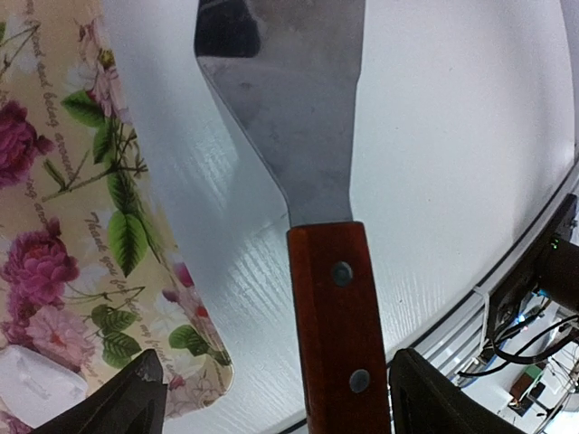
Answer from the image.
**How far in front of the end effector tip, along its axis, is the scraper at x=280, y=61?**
2.4 inches.

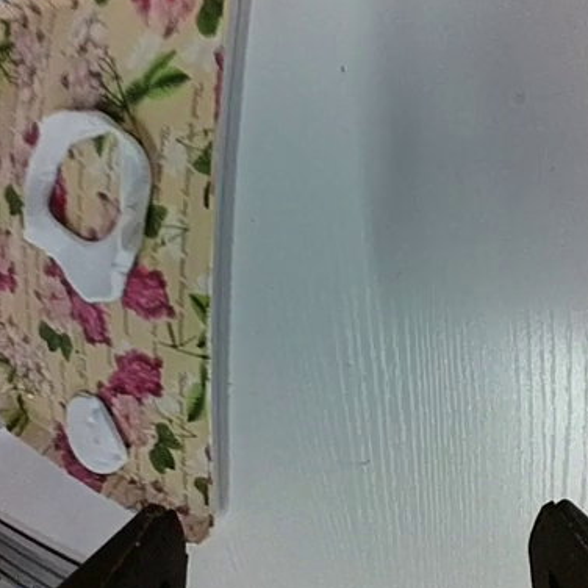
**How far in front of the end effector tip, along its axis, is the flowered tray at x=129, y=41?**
7.5 inches.

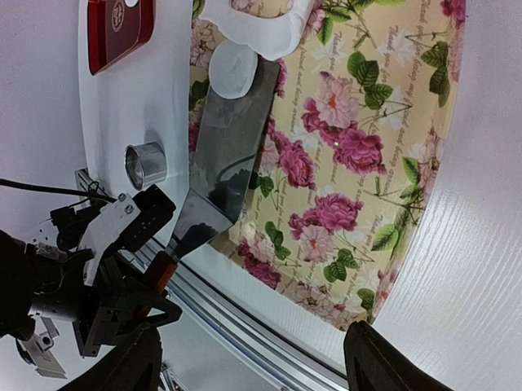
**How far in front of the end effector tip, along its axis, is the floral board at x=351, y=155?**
4.0 inches.

